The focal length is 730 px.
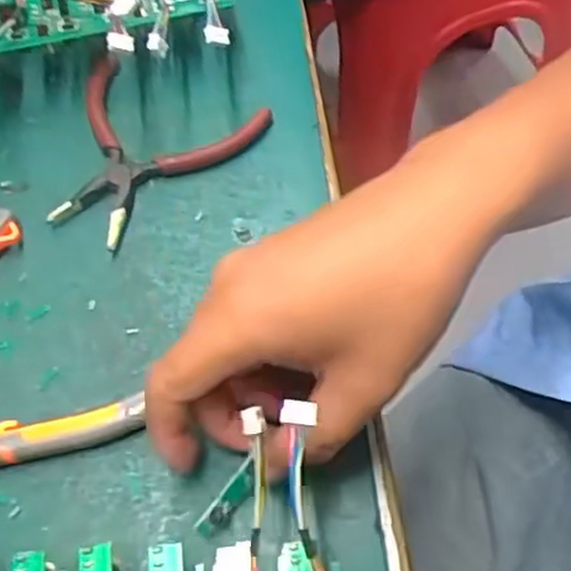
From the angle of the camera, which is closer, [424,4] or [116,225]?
[116,225]

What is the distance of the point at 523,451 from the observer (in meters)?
0.396

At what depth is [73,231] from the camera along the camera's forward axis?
377mm

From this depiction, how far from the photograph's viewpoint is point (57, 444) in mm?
318

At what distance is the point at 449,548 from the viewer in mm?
407

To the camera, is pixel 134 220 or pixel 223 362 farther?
pixel 134 220

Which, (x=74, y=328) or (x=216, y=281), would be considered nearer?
(x=216, y=281)

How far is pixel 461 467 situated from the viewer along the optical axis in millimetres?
414

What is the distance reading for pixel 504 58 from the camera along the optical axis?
1344 millimetres

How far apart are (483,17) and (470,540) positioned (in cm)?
68.4

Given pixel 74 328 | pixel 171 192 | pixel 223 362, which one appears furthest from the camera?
pixel 171 192

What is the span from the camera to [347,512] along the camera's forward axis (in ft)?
1.014

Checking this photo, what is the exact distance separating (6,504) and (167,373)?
11.0cm

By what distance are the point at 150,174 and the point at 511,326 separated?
0.230 m

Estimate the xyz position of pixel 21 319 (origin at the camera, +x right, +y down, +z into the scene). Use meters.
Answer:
(-0.128, 0.017, 0.356)

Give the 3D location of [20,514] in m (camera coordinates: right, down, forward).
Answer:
(-0.114, 0.098, 0.314)

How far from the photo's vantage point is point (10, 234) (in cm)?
36.7

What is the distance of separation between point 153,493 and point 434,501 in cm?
17.5

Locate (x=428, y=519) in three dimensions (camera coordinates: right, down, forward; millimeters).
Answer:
(81, 132, 410)

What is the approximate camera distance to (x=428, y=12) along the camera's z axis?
0.856m

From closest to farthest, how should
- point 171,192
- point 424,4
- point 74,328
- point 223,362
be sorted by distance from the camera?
point 223,362, point 74,328, point 171,192, point 424,4

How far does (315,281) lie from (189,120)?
0.622 ft

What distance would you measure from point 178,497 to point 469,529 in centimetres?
18.2
